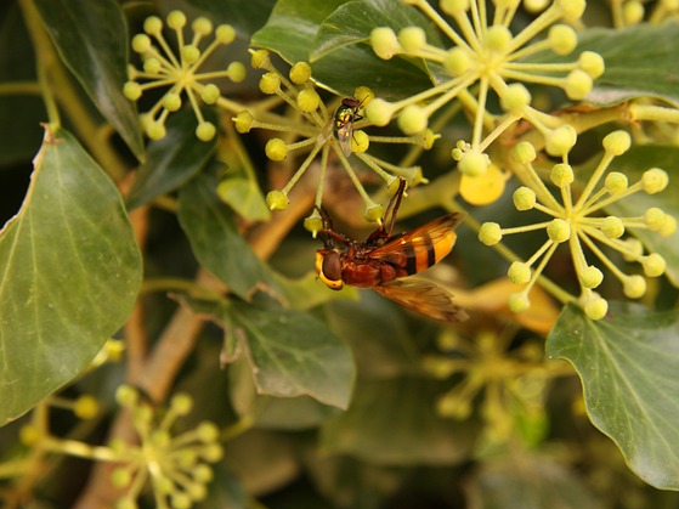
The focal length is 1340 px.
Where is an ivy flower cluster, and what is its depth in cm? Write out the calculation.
Pixel: (321, 137)
Edge pixels: (253, 64), (416, 184)
Size in pixels = √((416 - 253)² + (184 - 64)²) = 202 px
Actual size ≈ 2.5 cm
Distance = focal length × actual size / size in pixels = 1340 × 2.5 / 202 = 16.6 cm
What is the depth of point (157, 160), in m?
0.191
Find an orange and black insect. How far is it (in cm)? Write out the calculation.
Pixel: (392, 261)
Edge pixels: (317, 250), (465, 312)
Size in pixels = √((465 - 317)² + (312 - 250)²) = 160 px
Actual size ≈ 2.2 cm
Distance = focal length × actual size / size in pixels = 1340 × 2.2 / 160 = 18.4 cm
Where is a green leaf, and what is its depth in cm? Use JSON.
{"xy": [652, 390], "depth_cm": 17.9}
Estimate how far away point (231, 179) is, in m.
0.193
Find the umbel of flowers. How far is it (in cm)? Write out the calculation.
Pixel: (583, 224)
Edge pixels: (481, 241), (663, 211)
Size in pixels = √((663 - 481)² + (241 - 211)²) = 184 px
Actual size ≈ 2.4 cm
Distance = focal length × actual size / size in pixels = 1340 × 2.4 / 184 = 17.5 cm
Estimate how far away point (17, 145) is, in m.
0.224
